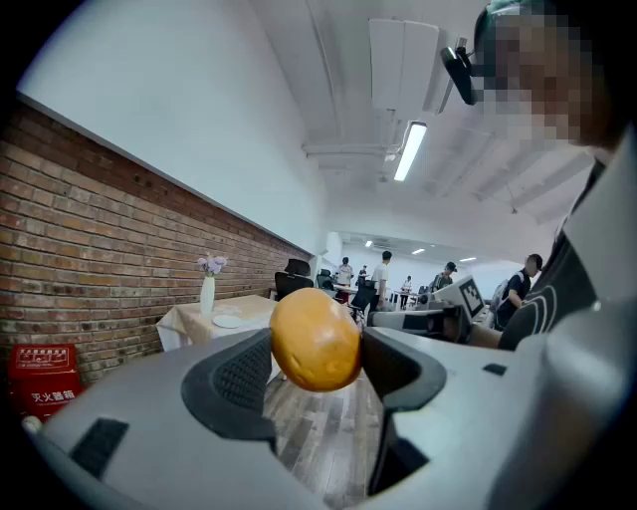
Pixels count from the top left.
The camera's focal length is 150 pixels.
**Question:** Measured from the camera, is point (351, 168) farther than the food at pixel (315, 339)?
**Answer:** Yes

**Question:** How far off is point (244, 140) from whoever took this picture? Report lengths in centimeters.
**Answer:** 94.7 cm from the camera.

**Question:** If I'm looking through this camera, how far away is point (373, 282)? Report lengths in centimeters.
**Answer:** Roughly 262.5 cm.

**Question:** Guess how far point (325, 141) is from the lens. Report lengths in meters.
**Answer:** I'd say 2.244 m.

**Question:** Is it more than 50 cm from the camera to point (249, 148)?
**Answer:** Yes

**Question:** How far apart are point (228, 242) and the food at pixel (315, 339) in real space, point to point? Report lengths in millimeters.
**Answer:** 1373 mm or so.

